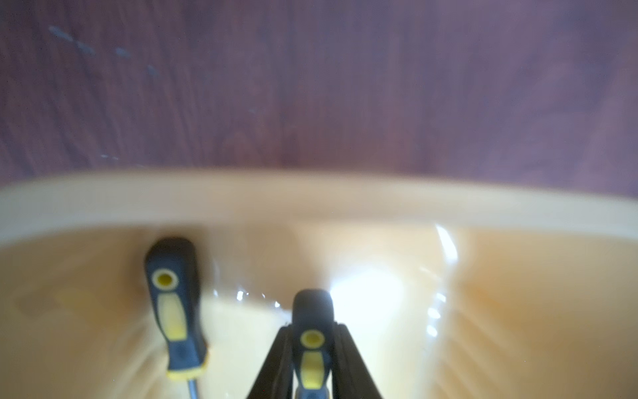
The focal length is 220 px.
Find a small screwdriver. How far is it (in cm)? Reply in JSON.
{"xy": [171, 262], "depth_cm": 8.5}
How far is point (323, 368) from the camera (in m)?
0.076
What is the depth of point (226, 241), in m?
0.093
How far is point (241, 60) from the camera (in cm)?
7.9
